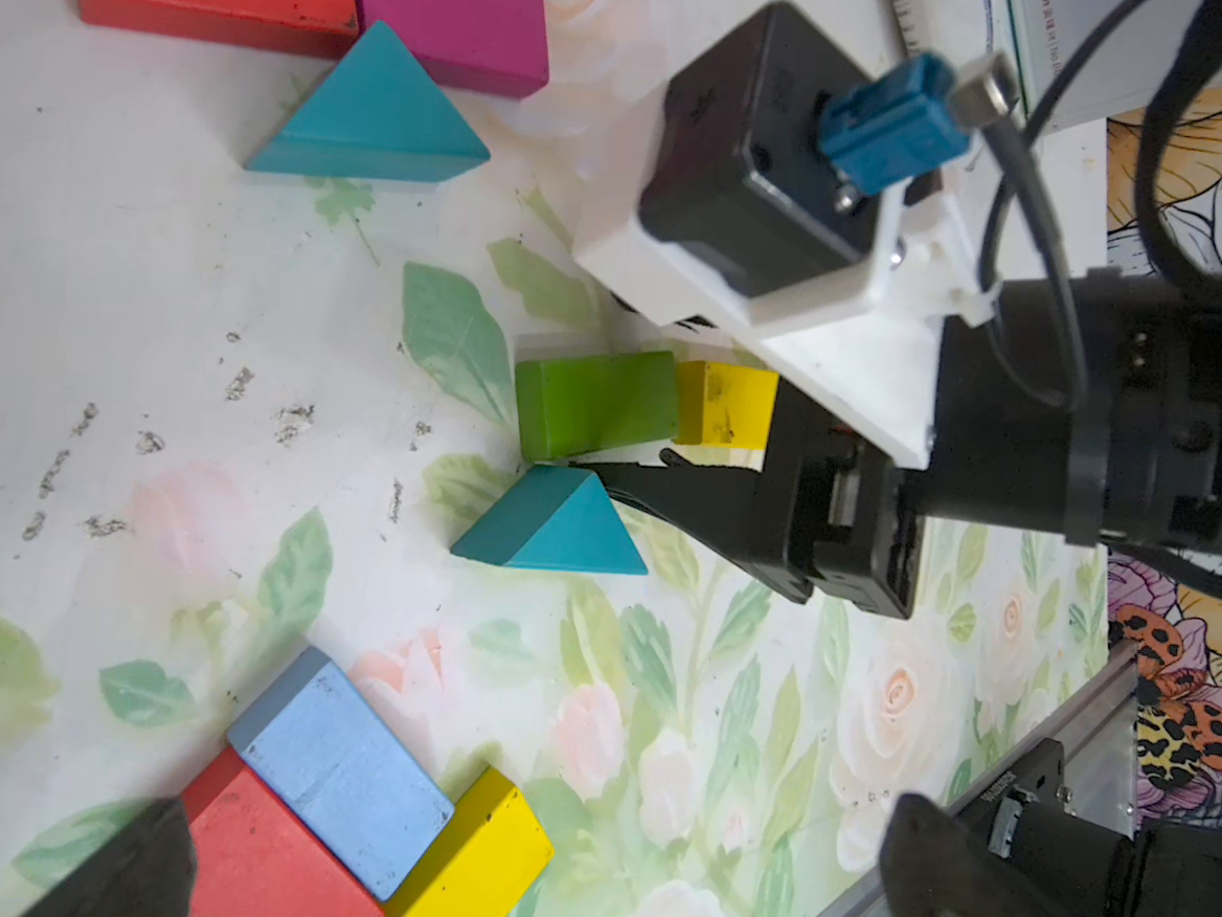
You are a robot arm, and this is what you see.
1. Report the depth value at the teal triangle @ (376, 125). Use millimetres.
169mm.
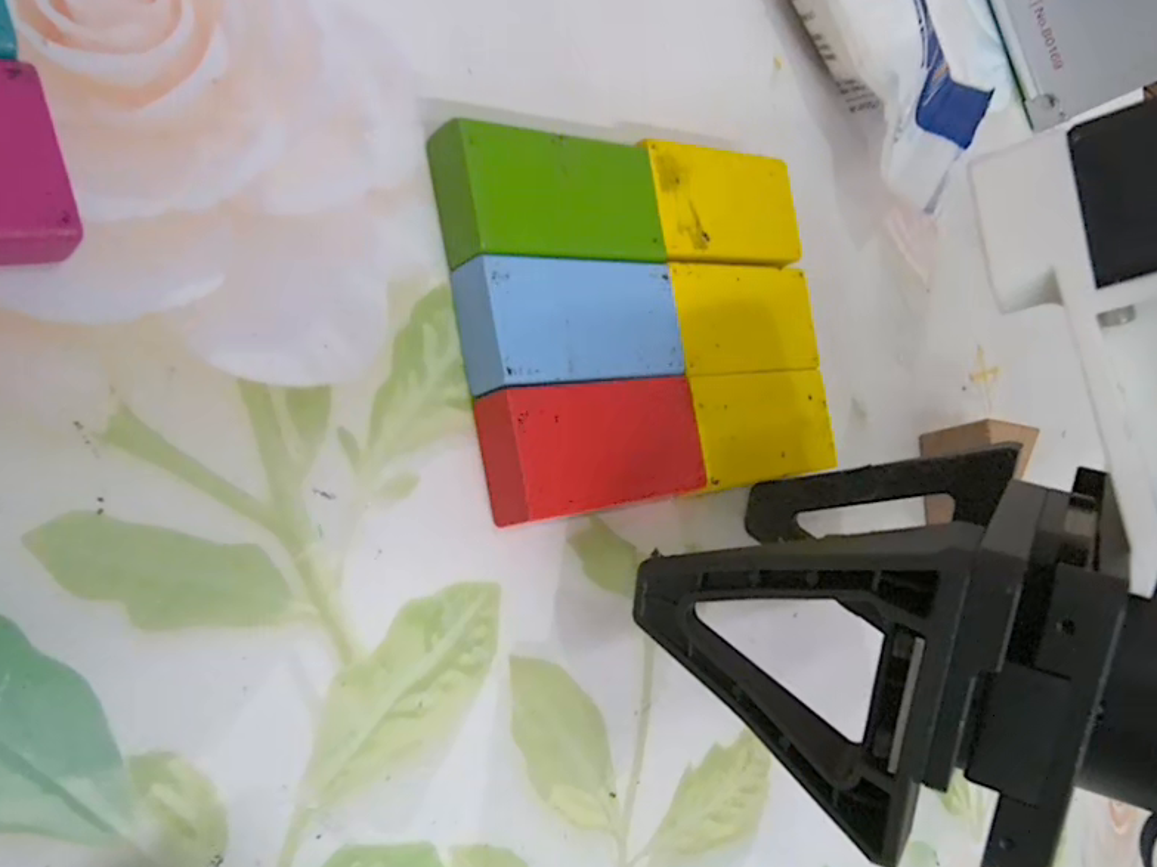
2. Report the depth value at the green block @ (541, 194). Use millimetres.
245mm.
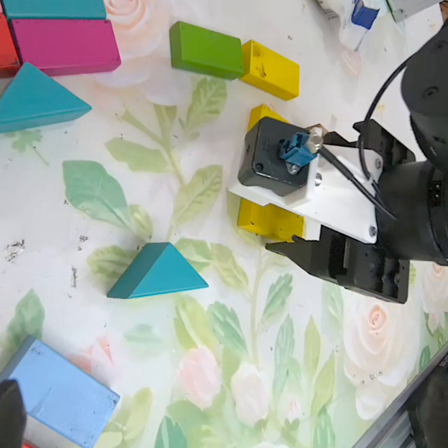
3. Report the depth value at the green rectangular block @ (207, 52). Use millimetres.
314mm.
